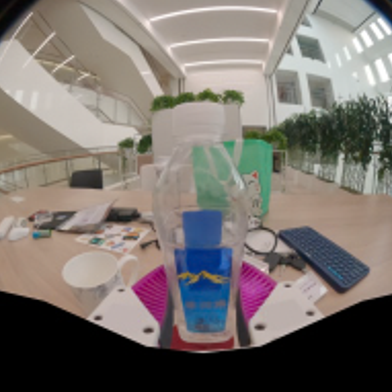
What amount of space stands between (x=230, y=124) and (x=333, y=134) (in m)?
1.949

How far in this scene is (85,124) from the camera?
3749 millimetres

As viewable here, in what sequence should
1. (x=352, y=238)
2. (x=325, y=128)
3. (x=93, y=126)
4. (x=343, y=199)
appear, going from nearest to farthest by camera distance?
(x=352, y=238) < (x=343, y=199) < (x=325, y=128) < (x=93, y=126)

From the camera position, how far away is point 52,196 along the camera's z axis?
1.022m

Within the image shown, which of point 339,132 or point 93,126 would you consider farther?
point 93,126

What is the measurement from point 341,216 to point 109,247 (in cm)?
78.9

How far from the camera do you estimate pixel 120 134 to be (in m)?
5.089

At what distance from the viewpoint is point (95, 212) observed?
607mm

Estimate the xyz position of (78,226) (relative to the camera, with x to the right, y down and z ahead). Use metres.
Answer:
(-0.401, 0.108, 0.511)

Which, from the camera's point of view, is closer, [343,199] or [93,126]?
[343,199]

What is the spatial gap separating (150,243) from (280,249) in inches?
12.75

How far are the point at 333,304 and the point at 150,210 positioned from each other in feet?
2.259

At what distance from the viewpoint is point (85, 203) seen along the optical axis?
2.680ft

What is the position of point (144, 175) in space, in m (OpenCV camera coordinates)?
(-0.332, -0.130, 1.121)

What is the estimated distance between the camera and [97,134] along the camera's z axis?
4193 millimetres

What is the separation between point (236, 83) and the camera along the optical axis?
22.034ft

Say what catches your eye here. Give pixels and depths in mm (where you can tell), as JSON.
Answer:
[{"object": "clear plastic cup", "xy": [203, 249]}, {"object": "black keyboard", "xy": [325, 257], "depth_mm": 297}, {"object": "wooden table", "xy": [364, 224]}]

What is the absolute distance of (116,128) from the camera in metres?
4.938
